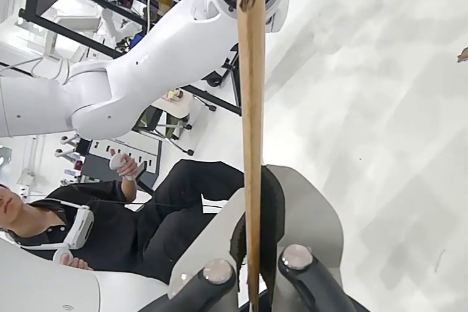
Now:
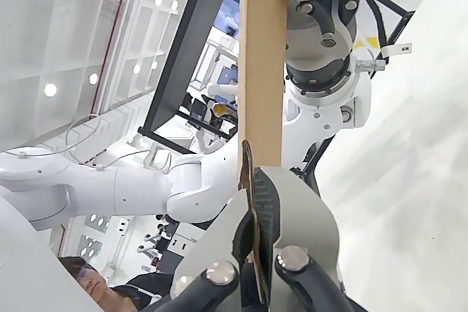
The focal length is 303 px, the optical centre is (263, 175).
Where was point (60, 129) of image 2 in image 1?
out of view
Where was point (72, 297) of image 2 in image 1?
out of view
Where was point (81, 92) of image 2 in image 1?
out of view
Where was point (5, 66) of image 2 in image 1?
out of view
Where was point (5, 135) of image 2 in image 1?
out of view
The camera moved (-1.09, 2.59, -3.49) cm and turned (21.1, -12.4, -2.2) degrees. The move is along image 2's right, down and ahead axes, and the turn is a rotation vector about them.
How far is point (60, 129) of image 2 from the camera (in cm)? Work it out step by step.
In image 1: out of view, so can't triangulate
Depth by eye: about 487.4 cm
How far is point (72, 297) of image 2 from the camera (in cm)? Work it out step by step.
In image 1: out of view, so can't triangulate
Depth by eye: about 38.2 cm
